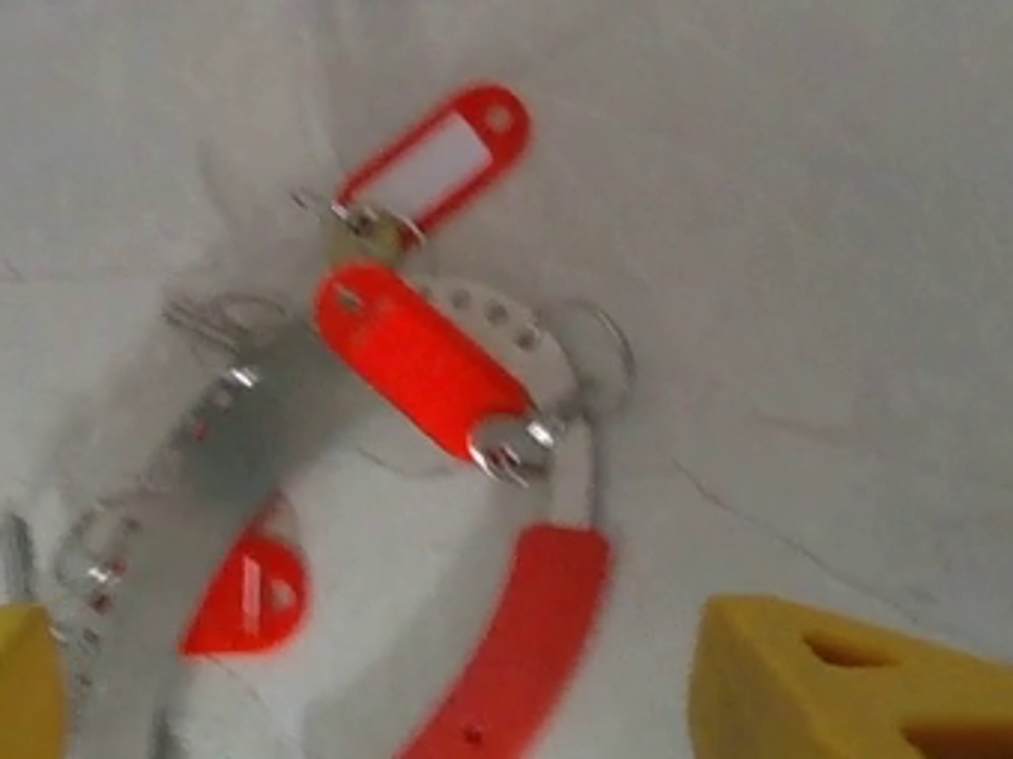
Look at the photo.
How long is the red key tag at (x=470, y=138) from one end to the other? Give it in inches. About 1.4 inches
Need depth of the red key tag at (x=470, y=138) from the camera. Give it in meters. About 0.253 meters
